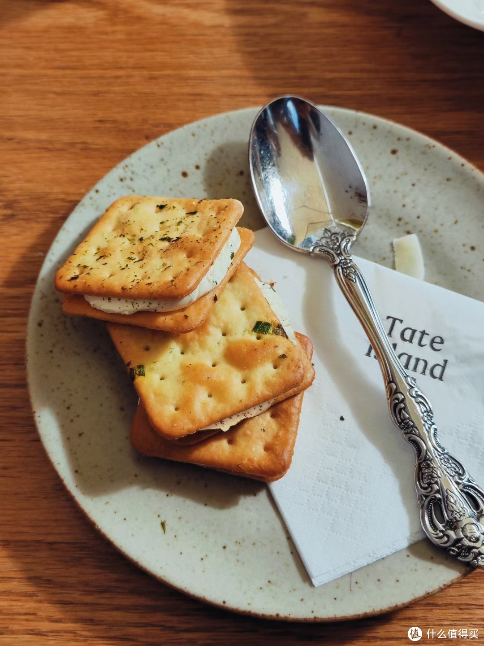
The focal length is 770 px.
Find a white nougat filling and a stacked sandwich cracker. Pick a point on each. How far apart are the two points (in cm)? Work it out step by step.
White nougat filling: at (179, 302), depth: about 21.5 cm
Stacked sandwich cracker: at (193, 333), depth: about 22.3 cm
Gap in the image plane: about 0.9 cm
Depth gap = 22.3 - 21.5 = 0.8 cm
Total distance = sqrt(gap in the image plane^2 + depth gap^2) = sqrt(0.9^2 + 0.8^2) = 1.2 cm
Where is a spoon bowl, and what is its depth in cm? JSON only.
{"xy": [306, 174], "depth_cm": 25.3}
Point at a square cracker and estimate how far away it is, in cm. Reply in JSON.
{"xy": [212, 362], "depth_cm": 22.0}
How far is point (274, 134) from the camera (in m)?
0.253
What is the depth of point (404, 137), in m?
0.249
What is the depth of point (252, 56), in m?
0.288
